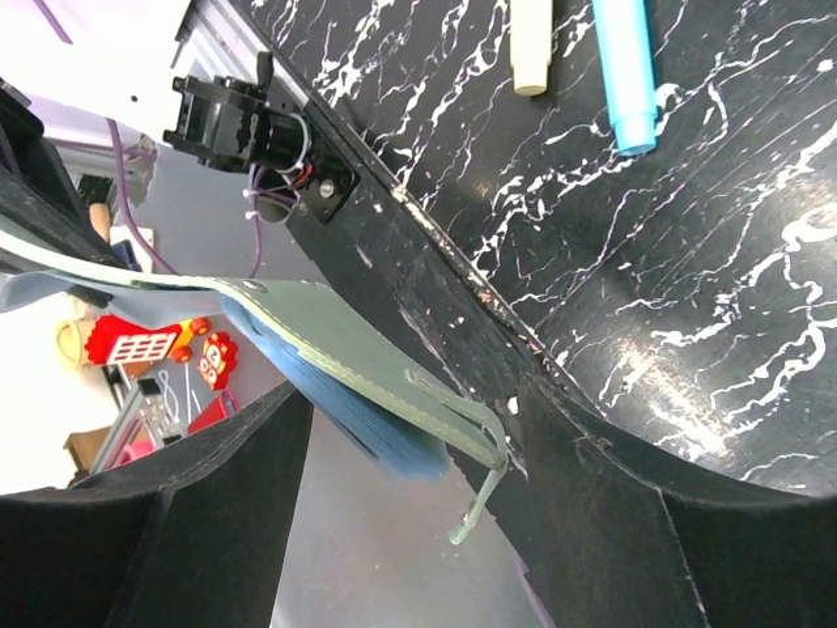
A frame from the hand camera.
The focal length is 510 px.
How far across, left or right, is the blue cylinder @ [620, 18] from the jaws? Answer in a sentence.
The side-to-side move that centers the gripper on the blue cylinder is 141 millimetres to the right.
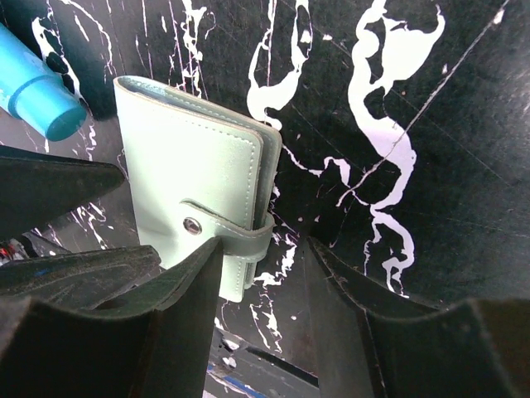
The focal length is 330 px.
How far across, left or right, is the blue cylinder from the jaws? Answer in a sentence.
The side-to-side move that centers the gripper on the blue cylinder is 112 millimetres to the left.
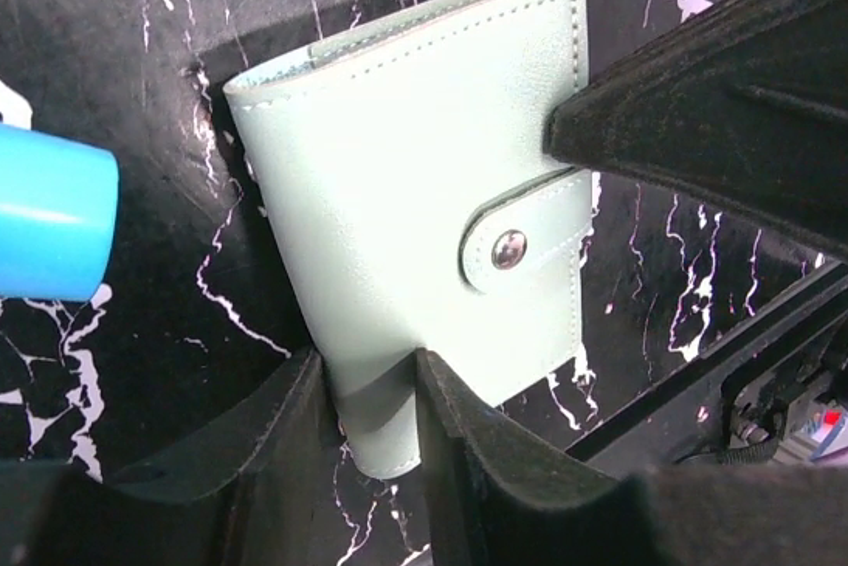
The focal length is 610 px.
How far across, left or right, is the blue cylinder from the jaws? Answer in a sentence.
The side-to-side move that centers the gripper on the blue cylinder is 48 millimetres to the left.
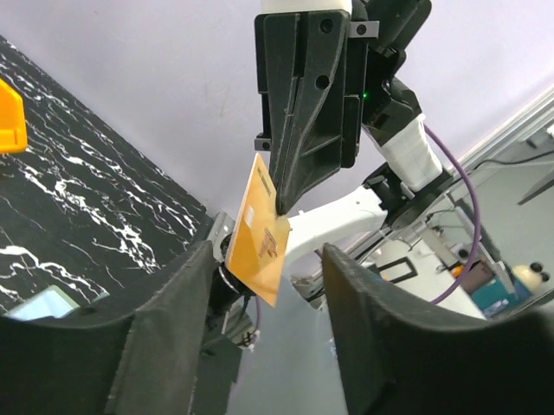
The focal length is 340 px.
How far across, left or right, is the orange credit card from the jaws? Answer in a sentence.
The side-to-side move that centers the gripper on the orange credit card is 5 millimetres to the left.
